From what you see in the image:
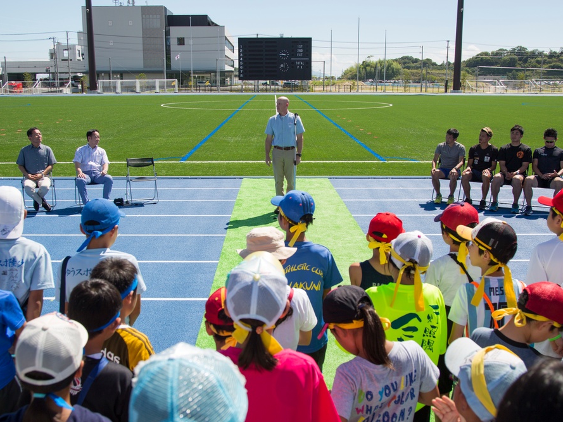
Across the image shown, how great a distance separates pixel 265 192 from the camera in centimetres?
1144

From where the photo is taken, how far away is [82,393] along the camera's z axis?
2.30 meters

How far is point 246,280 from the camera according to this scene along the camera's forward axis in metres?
2.10

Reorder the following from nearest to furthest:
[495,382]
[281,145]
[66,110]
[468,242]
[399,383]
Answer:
1. [495,382]
2. [399,383]
3. [468,242]
4. [281,145]
5. [66,110]

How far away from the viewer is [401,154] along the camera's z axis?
1690cm

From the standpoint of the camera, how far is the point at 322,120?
88.7 ft

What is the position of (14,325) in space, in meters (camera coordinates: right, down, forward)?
(-1.58, 0.68, 2.90)

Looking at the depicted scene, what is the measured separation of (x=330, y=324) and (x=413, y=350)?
446mm

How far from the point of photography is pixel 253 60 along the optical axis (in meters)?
55.6

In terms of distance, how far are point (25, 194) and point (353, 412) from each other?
11146mm

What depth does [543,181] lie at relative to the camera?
10125 mm

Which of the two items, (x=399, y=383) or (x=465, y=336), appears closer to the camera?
(x=399, y=383)

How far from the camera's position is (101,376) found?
2.35 metres

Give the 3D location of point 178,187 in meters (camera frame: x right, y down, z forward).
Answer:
(-2.56, -0.58, 12.14)

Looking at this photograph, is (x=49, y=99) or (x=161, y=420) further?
(x=49, y=99)

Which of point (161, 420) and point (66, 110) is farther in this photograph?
point (66, 110)

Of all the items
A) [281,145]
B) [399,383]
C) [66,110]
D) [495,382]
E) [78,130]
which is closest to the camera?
[495,382]

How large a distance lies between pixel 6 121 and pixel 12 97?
106ft

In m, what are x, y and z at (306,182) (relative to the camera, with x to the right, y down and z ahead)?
(0.64, -0.72, 12.40)

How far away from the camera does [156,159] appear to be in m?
15.6

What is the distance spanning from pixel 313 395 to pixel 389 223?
1.92m

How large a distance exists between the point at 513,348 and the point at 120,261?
2311 mm

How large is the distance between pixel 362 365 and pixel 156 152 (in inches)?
603
